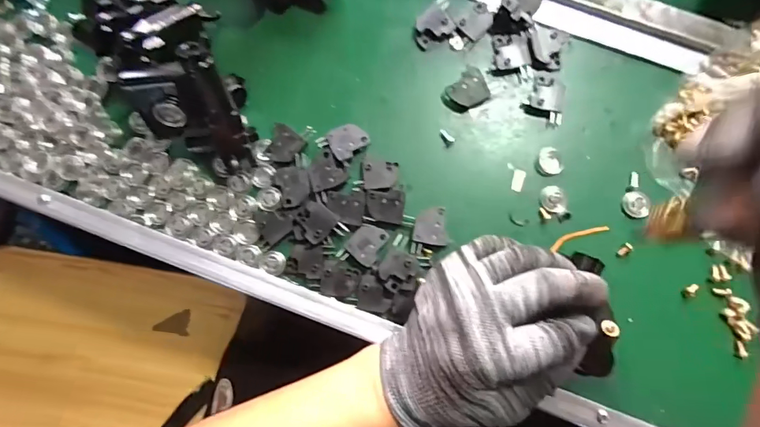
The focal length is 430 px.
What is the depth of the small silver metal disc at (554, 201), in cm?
31.4
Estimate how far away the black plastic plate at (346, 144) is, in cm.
31.7
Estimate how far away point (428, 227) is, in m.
0.305
